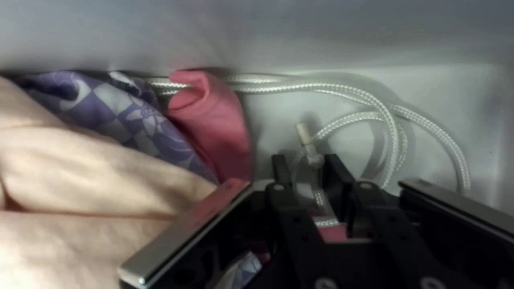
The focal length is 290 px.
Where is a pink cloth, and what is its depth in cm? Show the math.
Location: (204, 106)
Endpoints: (175, 72), (250, 167)
Apparent size = sqrt((250 - 175)^2 + (167 - 72)^2) = 121 px
True size: about 7.0 cm
Distance = focal length * true size / apparent size = 290 * 7.0 / 121 = 16.8 cm
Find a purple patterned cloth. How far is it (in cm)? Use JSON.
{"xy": [111, 106], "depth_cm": 15.4}
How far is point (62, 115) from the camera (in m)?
0.15
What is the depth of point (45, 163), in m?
0.12
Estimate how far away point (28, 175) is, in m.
0.12
